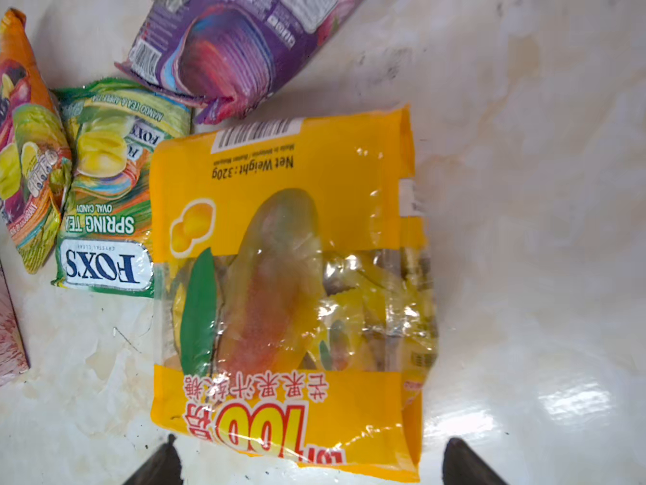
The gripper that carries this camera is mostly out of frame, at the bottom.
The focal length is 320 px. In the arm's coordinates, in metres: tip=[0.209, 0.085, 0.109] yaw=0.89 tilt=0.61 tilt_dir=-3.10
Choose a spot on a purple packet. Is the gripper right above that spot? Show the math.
Purple packet: pixel (216, 53)
Where the gripper would land: (347, 404)
Offset right in the image ≈ -0.069 m
Offset up in the image ≈ 0.152 m
Image right, in the arm's axes = (cos(yaw), sin(yaw)) = (cos(0.89), sin(0.89)) = (0.629, 0.777)
Image up, in the arm's axes = (-sin(yaw), cos(yaw)) = (-0.777, 0.629)
Move = offset right × image right + offset up × image up = -0.069 × (0.629, 0.777) + 0.152 × (-0.777, 0.629) = (-0.162, 0.042) m
Target = tip + move = (0.209, 0.085) + (-0.162, 0.042) = (0.047, 0.127) m
Length of the move = √((-0.162)² + 0.042²) = 0.167 m
Lined up (within 0.02 m)? 0.167 ≥ 0.02, so no
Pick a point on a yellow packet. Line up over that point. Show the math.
Yellow packet: pixel (296, 319)
Where the gripper would land: (347, 404)
Offset right in the image ≈ -0.022 m
Offset up in the image ≈ 0.032 m
Image right, in the arm's axes = (cos(yaw), sin(yaw)) = (cos(0.89), sin(0.89)) = (0.629, 0.777)
Image up, in the arm's axes = (-sin(yaw), cos(yaw)) = (-0.777, 0.629)
Move = offset right × image right + offset up × image up = -0.022 × (0.629, 0.777) + 0.032 × (-0.777, 0.629) = (-0.039, 0.003) m
Target = tip + move = (0.209, 0.085) + (-0.039, 0.003) = (0.170, 0.088) m
Length of the move = √((-0.039)² + 0.003²) = 0.039 m
Lined up before the move (within 0.02 m)? 0.039 ≥ 0.02, so no
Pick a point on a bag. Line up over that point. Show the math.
Bag: pixel (20, 131)
Where the gripper would land: (347, 404)
Offset right in the image ≈ -0.246 m
Offset up in the image ≈ 0.145 m
Image right, in the arm's axes = (cos(yaw), sin(yaw)) = (cos(0.89), sin(0.89)) = (0.629, 0.777)
Image up, in the arm's axes = (-sin(yaw), cos(yaw)) = (-0.777, 0.629)
Move = offset right × image right + offset up × image up = -0.246 × (0.629, 0.777) + 0.145 × (-0.777, 0.629) = (-0.267, -0.100) m
Target = tip + move = (0.209, 0.085) + (-0.267, -0.100) = (-0.058, -0.015) m
Length of the move = √((-0.267)² + (-0.100)²) = 0.285 m
Lined up before the move (within 0.02 m)? 0.285 ≥ 0.02, so no
